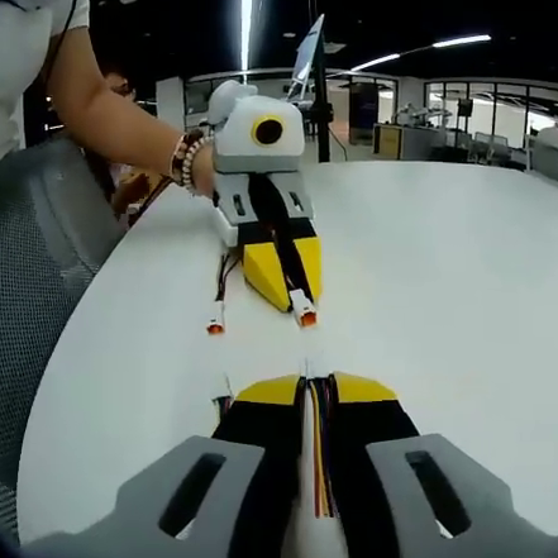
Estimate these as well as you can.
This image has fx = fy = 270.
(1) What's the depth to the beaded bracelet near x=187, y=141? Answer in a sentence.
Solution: It's about 251 mm away.
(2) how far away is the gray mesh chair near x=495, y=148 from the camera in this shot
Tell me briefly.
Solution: Roughly 4191 mm.
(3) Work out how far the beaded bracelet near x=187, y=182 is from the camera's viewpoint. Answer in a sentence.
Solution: The camera is 259 mm from the beaded bracelet near x=187, y=182.
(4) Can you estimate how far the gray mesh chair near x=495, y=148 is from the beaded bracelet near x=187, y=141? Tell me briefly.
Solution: About 5969 mm apart.
